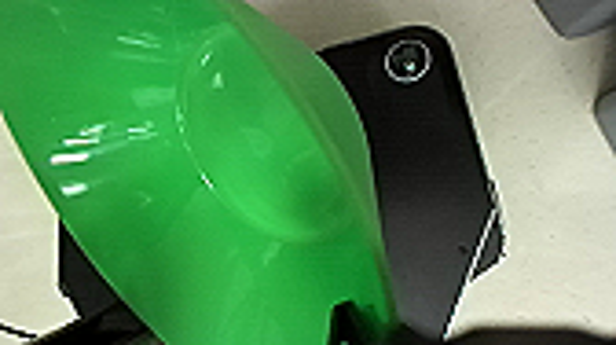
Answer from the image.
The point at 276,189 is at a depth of 19 cm.
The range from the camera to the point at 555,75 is 64 cm.
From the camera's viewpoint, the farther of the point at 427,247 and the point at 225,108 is the point at 427,247.
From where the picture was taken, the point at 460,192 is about 40 cm away.
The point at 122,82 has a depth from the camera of 19 cm.
